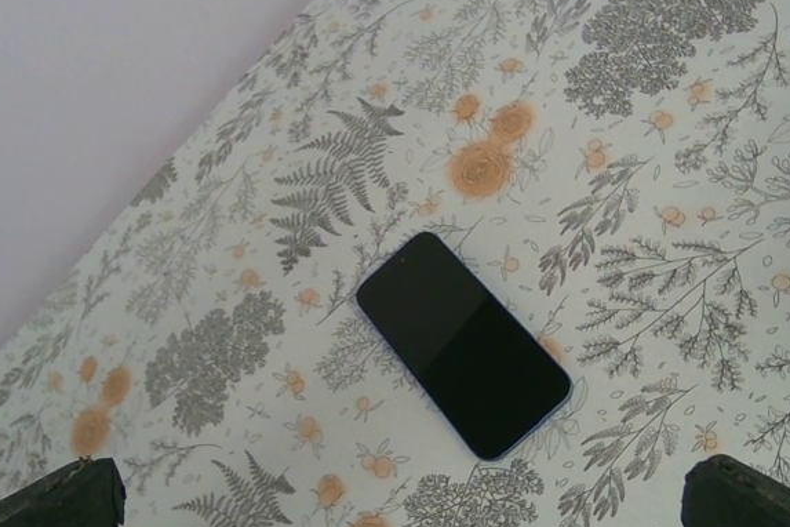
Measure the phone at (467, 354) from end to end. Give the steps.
Physical size ≈ 14.5 cm
Edges: (385, 263), (534, 428)
Size in the image = sqrt((534 - 385)^2 + (428 - 263)^2) = 222 px
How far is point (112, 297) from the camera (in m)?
0.517
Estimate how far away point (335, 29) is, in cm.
52.9
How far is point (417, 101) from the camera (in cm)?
46.4
